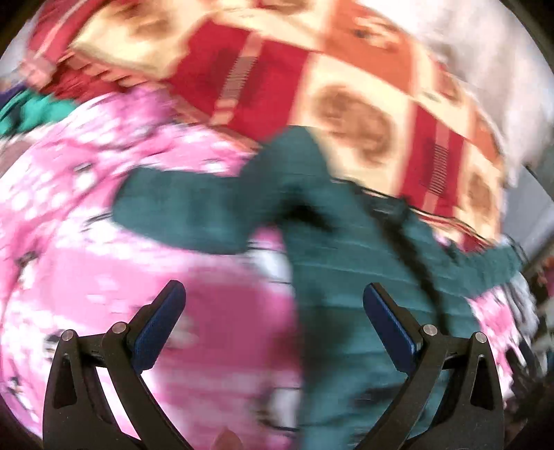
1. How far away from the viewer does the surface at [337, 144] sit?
40 centimeters.
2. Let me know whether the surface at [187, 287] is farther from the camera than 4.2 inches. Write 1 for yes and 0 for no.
1
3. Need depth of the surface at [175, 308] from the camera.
9 centimeters.
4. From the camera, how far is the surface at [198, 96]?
32 centimeters.
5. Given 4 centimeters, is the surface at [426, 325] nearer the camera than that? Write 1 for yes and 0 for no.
0
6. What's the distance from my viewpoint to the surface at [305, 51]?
35 centimeters.
